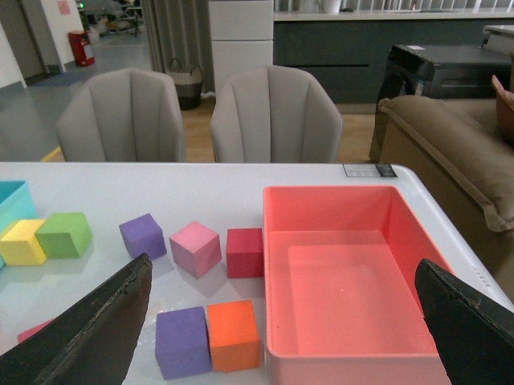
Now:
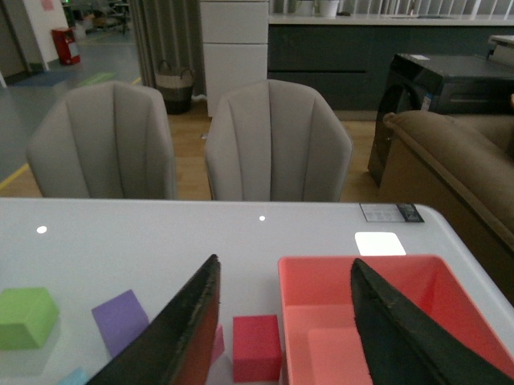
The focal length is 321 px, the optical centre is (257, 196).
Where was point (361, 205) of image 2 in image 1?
[343, 165]
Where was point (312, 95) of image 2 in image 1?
[306, 77]
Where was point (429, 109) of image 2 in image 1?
[421, 94]
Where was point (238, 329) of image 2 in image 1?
[231, 237]
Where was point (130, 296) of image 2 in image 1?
[148, 217]
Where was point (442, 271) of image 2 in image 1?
[396, 197]
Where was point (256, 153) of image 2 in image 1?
[256, 128]
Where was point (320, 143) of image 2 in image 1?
[313, 118]
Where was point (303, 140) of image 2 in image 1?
[298, 117]
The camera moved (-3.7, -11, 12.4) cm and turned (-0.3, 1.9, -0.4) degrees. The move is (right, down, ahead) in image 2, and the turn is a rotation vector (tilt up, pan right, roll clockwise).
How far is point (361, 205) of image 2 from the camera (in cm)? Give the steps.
Same point in image 1: (343, 165)
Lens distortion: small
Without the rotation = (343, 165) rotated by (0.3, -1.9, 0.4) degrees = (332, 164)
Parallax in y = 164 − 205 = -41 px
Pixels from centre = 164 − 196 = -32 px
Depth = (focal length × move down − pixels from centre × move ahead) / parallax = (321 × (-11) − (-32) × 12.4) / (-41) = (-3531 − (-396.8)) / (-41) = -3134.2 / (-41) = 76.4 cm
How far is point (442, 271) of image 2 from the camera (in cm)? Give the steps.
Same point in image 1: (396, 197)
Lens distortion: small
Without the rotation = (396, 197) rotated by (0.3, -1.9, 0.4) degrees = (384, 196)
Parallax in y = 196 − 271 = -75 px
Pixels from centre = 196 − 196 = 0 px
Depth = (focal length × move down − pixels from centre × move ahead) / parallax = (321 × (-11) − 0 × 12.4) / (-75) = (-3531 − 0) / (-75) = -3531 / (-75) = 47.1 cm
